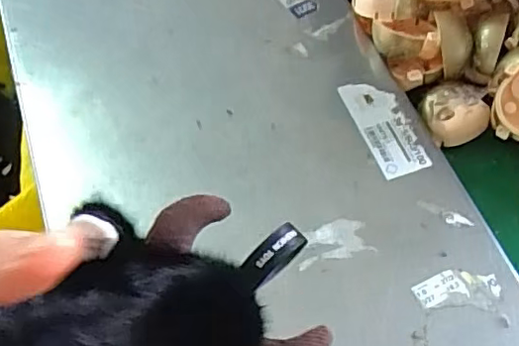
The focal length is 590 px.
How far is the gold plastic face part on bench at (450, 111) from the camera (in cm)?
40.4
